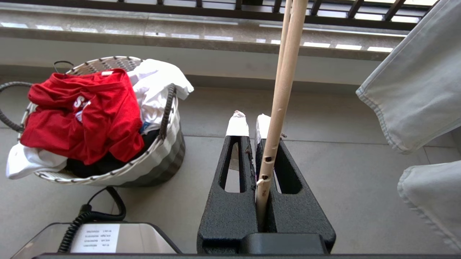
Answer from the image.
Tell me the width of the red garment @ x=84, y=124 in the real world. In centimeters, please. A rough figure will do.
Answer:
26 cm
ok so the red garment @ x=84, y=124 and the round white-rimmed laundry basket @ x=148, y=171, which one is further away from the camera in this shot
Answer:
the round white-rimmed laundry basket
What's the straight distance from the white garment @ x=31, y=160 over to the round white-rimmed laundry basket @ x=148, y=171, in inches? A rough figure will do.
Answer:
10 in
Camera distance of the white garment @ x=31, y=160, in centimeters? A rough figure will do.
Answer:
52 cm
